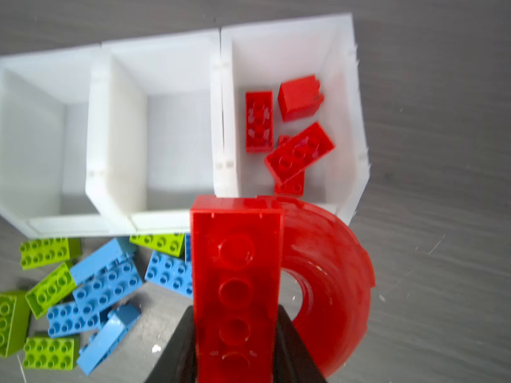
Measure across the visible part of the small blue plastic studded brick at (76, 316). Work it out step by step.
True size ≈ 6.9 cm
Edges: (49, 322), (107, 311)
Size in pixels = √((107 − 49)² + (322 − 311)²) = 59 px
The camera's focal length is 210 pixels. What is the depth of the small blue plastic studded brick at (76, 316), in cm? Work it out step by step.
Distance from the camera = focal length × true size / size in pixels = 210 × 6.9 / 59 = 24.6 cm
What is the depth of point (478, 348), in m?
0.221
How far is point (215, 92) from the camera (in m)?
0.195
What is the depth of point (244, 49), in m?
0.213
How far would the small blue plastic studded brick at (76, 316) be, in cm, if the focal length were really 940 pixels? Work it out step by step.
Distance from the camera = focal length × true size / size in pixels = 940 × 6.9 / 59 = 109.9 cm
